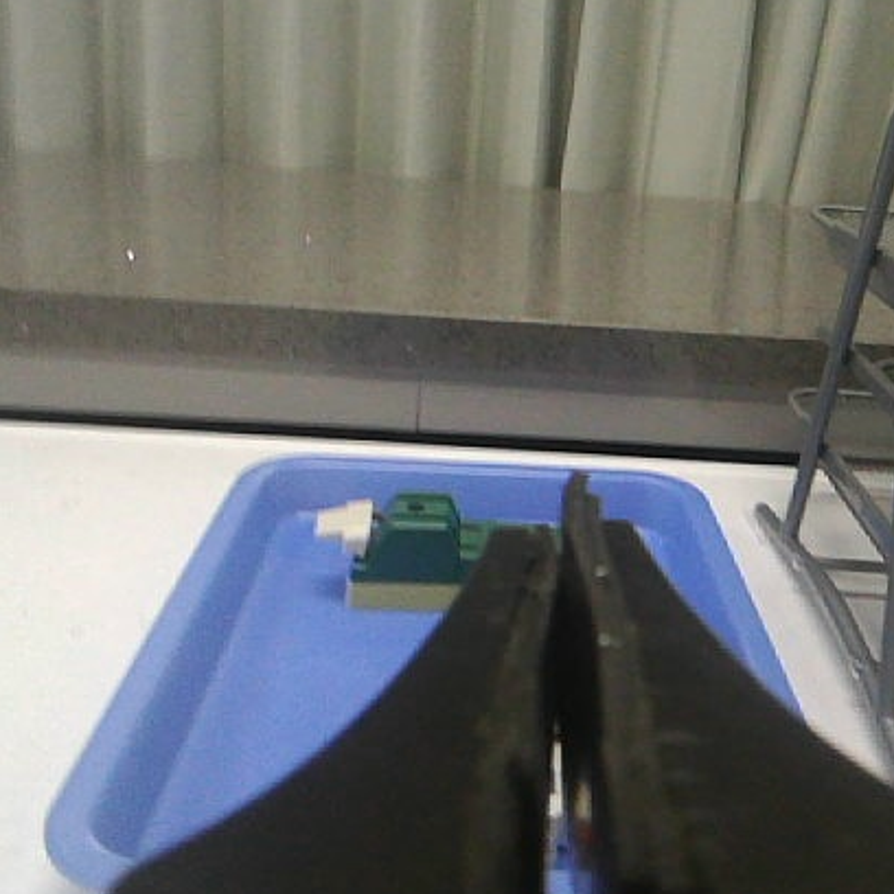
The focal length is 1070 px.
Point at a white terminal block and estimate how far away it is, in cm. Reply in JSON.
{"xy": [345, 522], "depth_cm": 52.5}
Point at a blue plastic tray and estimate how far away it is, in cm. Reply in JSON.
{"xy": [257, 665], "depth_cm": 47.5}
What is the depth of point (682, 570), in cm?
57.6
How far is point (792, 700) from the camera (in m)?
0.44
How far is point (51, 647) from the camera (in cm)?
48.3
